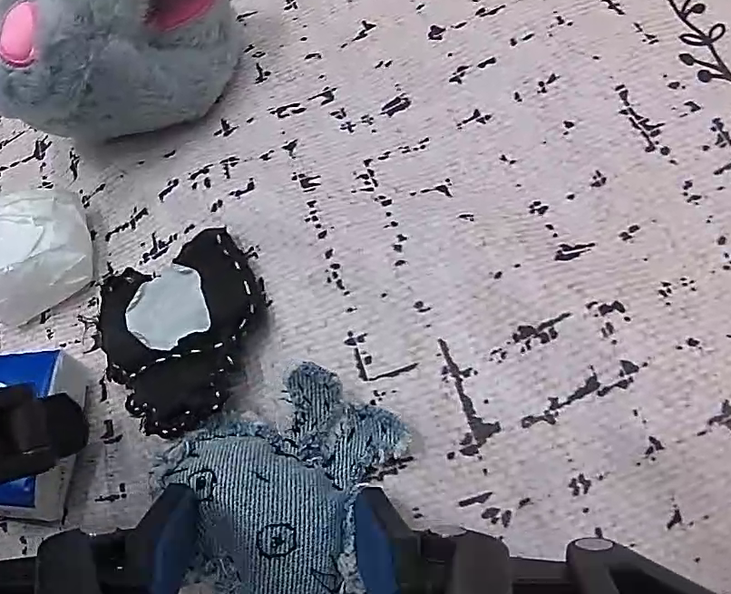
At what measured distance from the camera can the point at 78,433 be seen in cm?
17.6

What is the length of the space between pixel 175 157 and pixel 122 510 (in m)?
0.126

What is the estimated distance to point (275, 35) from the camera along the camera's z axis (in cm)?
25.4

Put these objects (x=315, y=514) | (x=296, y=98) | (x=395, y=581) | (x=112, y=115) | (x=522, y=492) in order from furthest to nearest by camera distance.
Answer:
(x=296, y=98) > (x=112, y=115) > (x=522, y=492) > (x=315, y=514) > (x=395, y=581)

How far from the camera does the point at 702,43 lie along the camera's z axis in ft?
0.635

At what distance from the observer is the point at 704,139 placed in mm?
180

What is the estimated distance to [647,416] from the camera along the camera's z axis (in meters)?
0.155

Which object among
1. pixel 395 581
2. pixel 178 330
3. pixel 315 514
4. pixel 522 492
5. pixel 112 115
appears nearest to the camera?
pixel 395 581

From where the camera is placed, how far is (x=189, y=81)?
8.84 inches

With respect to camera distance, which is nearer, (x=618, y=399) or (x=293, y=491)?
(x=293, y=491)

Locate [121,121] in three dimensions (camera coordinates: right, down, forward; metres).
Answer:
(-0.083, -0.063, 0.220)

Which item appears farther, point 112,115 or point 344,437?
point 112,115

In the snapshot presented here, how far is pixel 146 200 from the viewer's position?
23.4 centimetres

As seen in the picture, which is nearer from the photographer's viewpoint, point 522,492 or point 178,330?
point 522,492

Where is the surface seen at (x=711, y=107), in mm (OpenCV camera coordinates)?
(108, -59, 184)

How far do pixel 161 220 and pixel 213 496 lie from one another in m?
0.122

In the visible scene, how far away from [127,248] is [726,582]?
0.215m

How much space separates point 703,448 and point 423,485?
7.1 centimetres

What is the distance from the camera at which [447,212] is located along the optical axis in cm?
19.7

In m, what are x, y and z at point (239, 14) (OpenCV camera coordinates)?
(-0.050, -0.120, 0.265)

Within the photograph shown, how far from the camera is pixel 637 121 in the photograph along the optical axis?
0.190 meters

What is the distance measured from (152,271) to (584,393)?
0.476 feet

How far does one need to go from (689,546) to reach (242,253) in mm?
150
